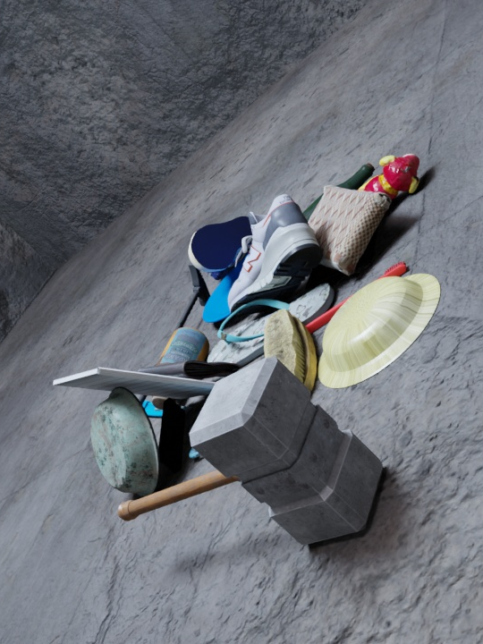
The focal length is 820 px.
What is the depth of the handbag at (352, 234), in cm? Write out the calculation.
Edge pixels: (361, 190), (324, 265)
Real span parallel to the image plane ≈ 12.3 cm
Span in the image = √((361 - 324)² + (265 - 190)²) = 84 px
Distance = focal length · real span / span in the image = 820 · 12.3 / 84 = 120.1 cm
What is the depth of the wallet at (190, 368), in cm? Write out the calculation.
Edge pixels: (141, 370), (237, 370)
Real span parallel to the image plane ≈ 14.1 cm
Span in the image = 237 - 141 = 96 px
Distance = focal length · real span / span in the image = 820 · 14.1 / 96 = 120.4 cm
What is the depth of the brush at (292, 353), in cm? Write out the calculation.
Edge pixels: (276, 311), (313, 390)
Real span parallel to the image plane ≈ 11.3 cm
Span in the image = √((313 - 276)² + (390 - 311)²) = 87 px
Distance = focal length · real span / span in the image = 820 · 11.3 / 87 = 106.5 cm
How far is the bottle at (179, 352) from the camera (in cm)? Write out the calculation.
Edge pixels: (207, 338), (151, 399)
Real span parallel to the image plane ≈ 13.3 cm
Span in the image = √((207 - 151)² + (399 - 338)²) = 83 px
Distance = focal length · real span / span in the image = 820 · 13.3 / 83 = 131.4 cm
